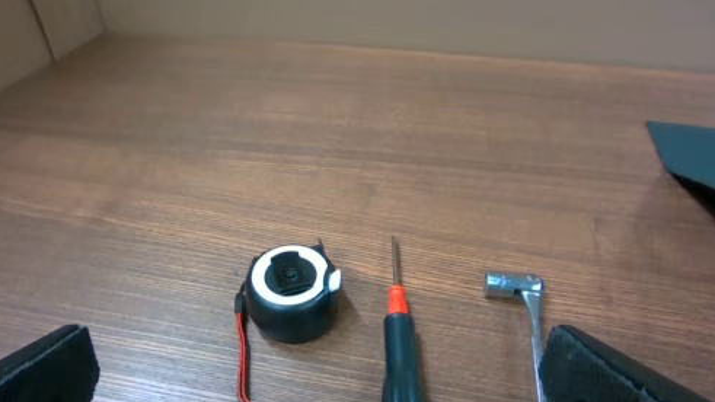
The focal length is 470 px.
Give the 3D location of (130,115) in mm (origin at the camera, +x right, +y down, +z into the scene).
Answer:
(-242, -90, 482)

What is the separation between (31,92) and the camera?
1.729ft

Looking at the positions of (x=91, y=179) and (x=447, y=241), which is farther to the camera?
(x=91, y=179)

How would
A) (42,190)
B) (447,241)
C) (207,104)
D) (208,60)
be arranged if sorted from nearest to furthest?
1. (447,241)
2. (42,190)
3. (207,104)
4. (208,60)

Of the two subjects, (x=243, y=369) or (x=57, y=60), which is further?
(x=57, y=60)

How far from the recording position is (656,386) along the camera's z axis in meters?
0.072

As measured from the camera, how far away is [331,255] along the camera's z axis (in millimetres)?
330

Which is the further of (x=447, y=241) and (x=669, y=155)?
(x=669, y=155)

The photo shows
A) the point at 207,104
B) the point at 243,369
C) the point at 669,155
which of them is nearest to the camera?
the point at 243,369

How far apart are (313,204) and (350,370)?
14.3cm

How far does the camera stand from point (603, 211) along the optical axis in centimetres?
36.7

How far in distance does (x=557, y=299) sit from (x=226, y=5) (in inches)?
21.31

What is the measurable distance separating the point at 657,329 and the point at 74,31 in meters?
0.742

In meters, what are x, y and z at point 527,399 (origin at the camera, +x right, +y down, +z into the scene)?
(0.087, 0.102, 0.253)

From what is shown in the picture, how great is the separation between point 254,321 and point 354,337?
59mm

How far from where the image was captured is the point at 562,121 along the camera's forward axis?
0.467 metres

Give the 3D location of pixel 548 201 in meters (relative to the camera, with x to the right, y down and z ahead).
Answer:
(0.146, 0.000, 0.375)

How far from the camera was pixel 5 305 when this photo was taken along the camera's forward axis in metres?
0.293

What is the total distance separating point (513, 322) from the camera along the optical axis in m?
0.290

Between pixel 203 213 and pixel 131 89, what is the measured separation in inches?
10.26

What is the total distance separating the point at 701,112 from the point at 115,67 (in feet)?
2.156

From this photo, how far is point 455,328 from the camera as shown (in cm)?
28.6

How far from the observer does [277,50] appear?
60.8 centimetres
